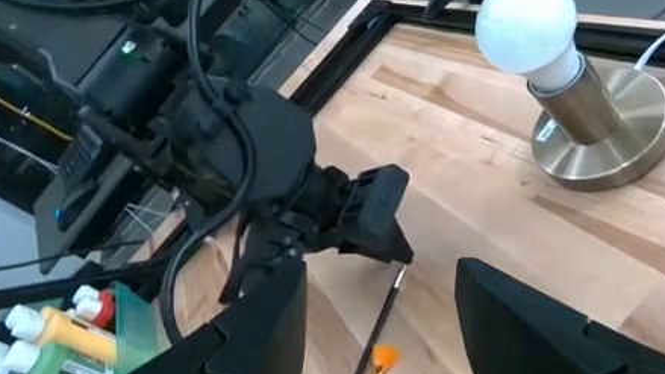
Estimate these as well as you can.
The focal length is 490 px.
**After a pan to centre the white ball lamp that goes twice as far as needed, on which side of centre does the white ball lamp end up, right or left?**
left

**Is a right pan the correct fix for the white ball lamp being off-centre?**
yes

